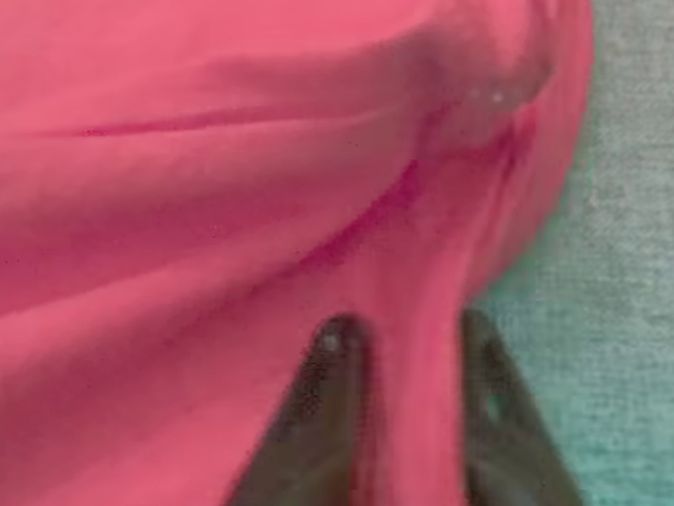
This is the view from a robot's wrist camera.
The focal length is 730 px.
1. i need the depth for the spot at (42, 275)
10.7 centimeters or so.
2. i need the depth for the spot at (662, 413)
9.8 centimeters or so.
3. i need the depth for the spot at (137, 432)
10.1 centimeters or so.
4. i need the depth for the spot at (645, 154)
11.8 centimeters or so.
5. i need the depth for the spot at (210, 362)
10.4 centimeters or so.
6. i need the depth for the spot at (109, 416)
10.2 centimeters or so.
